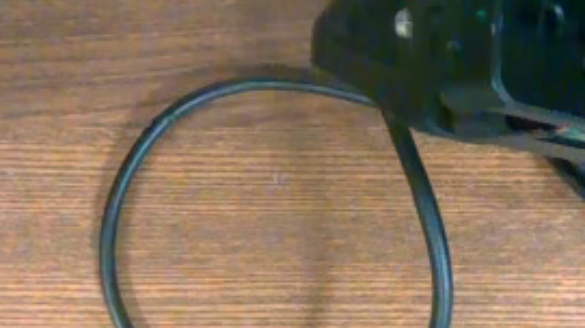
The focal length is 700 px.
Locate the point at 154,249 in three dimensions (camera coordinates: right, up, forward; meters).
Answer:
(-0.048, -0.029, 0.246)

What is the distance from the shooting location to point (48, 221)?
0.802 ft

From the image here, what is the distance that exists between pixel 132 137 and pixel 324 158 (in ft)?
0.229

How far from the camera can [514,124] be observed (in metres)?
0.132

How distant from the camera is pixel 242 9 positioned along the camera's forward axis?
0.264m

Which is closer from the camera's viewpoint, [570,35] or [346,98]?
[570,35]

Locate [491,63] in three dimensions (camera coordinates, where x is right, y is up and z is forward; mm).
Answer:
(32, 16, 114)

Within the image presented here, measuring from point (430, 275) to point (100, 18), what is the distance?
15.3cm

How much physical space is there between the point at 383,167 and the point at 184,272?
0.080 m

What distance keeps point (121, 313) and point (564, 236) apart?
0.516 ft

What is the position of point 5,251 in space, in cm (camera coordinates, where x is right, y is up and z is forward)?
(-10.0, -3.0, 24.2)

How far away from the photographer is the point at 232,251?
24.8 cm

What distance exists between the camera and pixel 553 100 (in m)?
0.119

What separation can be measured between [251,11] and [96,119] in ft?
0.232

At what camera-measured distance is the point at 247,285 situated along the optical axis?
0.807 ft

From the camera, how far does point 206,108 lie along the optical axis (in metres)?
0.256

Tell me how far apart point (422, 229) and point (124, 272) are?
0.105 m

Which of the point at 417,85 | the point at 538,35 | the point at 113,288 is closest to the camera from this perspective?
the point at 538,35

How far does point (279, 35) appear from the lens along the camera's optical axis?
0.862ft

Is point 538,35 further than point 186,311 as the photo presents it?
No

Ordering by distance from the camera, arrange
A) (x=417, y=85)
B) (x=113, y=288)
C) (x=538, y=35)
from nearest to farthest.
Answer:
(x=538, y=35)
(x=417, y=85)
(x=113, y=288)

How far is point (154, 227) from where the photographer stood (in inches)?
9.73
